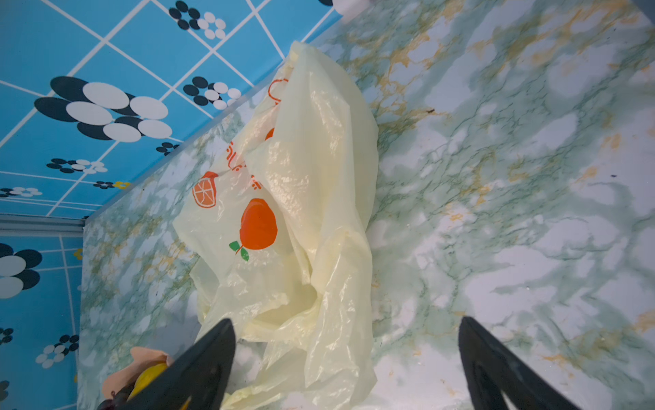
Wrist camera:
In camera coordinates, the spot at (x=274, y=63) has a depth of 429 millimetres.
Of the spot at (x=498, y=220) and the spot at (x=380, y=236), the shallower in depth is the spot at (x=498, y=220).
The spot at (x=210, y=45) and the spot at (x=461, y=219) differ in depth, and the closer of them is the spot at (x=461, y=219).
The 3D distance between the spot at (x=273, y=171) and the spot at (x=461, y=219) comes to 201 millimetres.
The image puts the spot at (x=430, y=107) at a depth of 283 millimetres.
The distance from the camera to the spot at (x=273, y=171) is 199 millimetres.
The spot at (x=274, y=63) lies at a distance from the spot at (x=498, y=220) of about 436 millimetres.
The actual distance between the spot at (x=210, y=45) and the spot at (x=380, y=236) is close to 393 millimetres.
